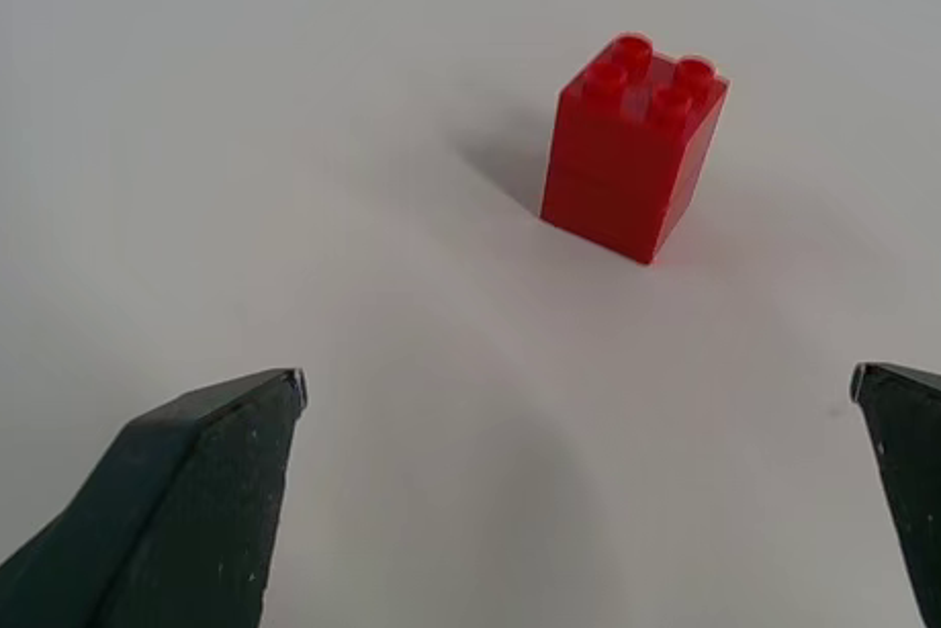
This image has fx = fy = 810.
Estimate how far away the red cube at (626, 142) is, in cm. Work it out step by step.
Real size ≈ 4.7 cm
Edges: (588, 240), (662, 54)
Size in the image = √((662 − 588)² + (240 − 54)²) = 200 px
Depth = focal length × real size ÷ size in the image = 810 × 4.7 ÷ 200 = 19.0 cm
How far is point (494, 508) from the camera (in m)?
0.151
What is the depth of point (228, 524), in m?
0.078
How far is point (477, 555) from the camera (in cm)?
14.4
